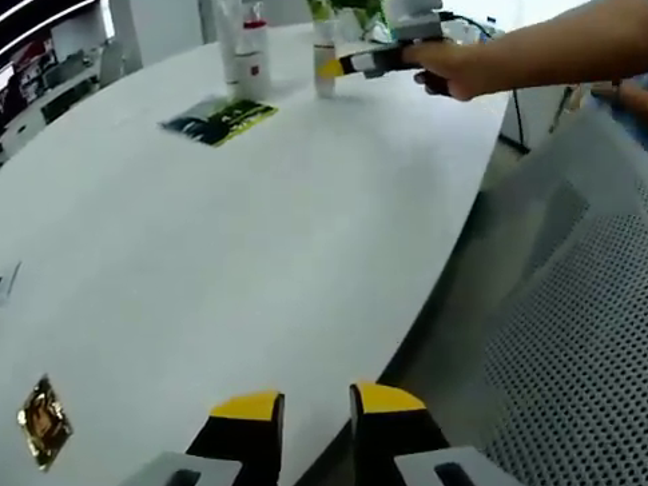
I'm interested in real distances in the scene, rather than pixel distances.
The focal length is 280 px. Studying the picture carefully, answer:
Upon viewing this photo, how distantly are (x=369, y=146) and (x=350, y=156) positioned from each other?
1.31 inches

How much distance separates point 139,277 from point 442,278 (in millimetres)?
237

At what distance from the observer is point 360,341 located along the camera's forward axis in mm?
165

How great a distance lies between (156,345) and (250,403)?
11.1 centimetres

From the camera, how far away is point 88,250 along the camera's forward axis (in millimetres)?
208

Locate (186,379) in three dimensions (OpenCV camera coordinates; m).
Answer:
(-0.085, 0.083, 0.145)

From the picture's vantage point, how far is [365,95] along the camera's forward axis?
1.362ft

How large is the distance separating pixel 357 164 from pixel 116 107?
60.8 cm

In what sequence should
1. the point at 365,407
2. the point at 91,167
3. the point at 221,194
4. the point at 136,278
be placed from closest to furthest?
the point at 365,407, the point at 136,278, the point at 221,194, the point at 91,167

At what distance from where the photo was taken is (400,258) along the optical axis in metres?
0.205

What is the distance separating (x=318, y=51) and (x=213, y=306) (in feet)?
1.167

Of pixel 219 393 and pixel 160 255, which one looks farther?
pixel 160 255

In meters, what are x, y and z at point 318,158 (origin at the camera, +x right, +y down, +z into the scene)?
(-0.005, -0.088, 0.287)

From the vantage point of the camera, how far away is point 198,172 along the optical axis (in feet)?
0.899

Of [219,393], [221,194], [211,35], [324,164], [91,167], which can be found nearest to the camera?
[219,393]

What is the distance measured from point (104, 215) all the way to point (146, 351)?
0.582 feet

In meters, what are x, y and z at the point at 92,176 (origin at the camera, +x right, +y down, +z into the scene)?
(-0.320, -0.098, 0.289)

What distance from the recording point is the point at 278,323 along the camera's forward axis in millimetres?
172

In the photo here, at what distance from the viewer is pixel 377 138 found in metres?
0.318

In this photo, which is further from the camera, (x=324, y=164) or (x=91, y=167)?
(x=91, y=167)

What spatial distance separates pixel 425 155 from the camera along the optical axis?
0.298 metres

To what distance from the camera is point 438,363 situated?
0.156 metres

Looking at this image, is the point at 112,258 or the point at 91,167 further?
the point at 91,167
